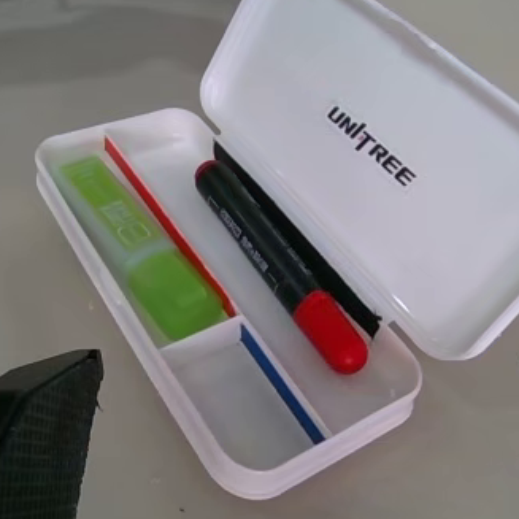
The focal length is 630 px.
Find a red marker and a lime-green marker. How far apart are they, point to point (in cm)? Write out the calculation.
Red marker: pixel (315, 311), depth ~ 24.1 cm
Lime-green marker: pixel (142, 256), depth ~ 25.3 cm
Offset across the image ~ 7.3 cm
Depth offset = 25.3 - 24.1 = 1.2 cm
Total distance = sqrt(offset across the image**2 + depth offset**2) = sqrt(7.3**2 + 1.2**2) = 7.4 cm
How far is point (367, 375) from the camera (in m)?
0.239
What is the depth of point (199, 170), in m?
0.289
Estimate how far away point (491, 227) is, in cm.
22.4
